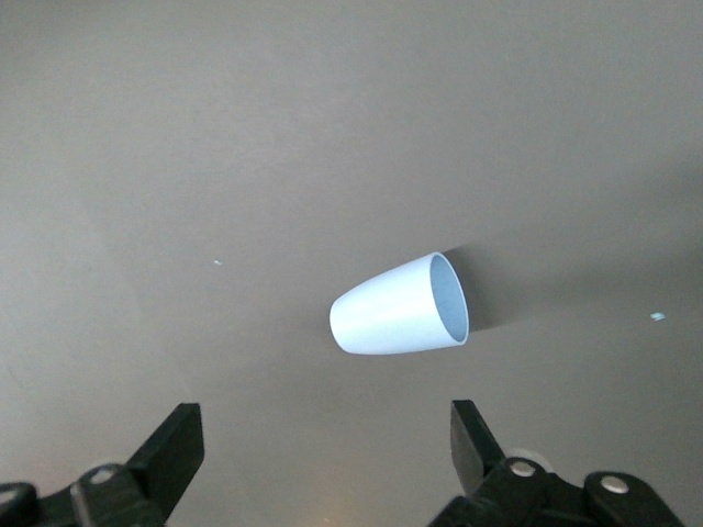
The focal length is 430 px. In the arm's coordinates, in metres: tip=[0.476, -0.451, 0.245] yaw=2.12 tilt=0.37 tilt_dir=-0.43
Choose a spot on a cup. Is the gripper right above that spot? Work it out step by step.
Cup: at (409, 310)
Spot straight below the gripper: (411, 284)
Offset right in the picture ~ -0.001 m
Offset up in the picture ~ -0.018 m
Picture right, in the arm's axes = (cos(yaw), sin(yaw)) = (cos(2.12), sin(2.12)) = (-0.522, 0.853)
Picture up, in the arm's axes = (-sin(yaw), cos(yaw)) = (-0.853, -0.522)
Move = offset right * picture right + offset up * picture up = -0.001 * (-0.522, 0.853) + (-0.018) * (-0.853, -0.522) = (0.016, 0.009) m
New position = tip + move = (0.476, -0.451) + (0.016, 0.009) = (0.492, -0.442) m
Distance to move = sqrt(0.016**2 + 0.009**2) = 0.018 m
Lined up (within 0.02 m)? 0.018 < 0.02, so yes
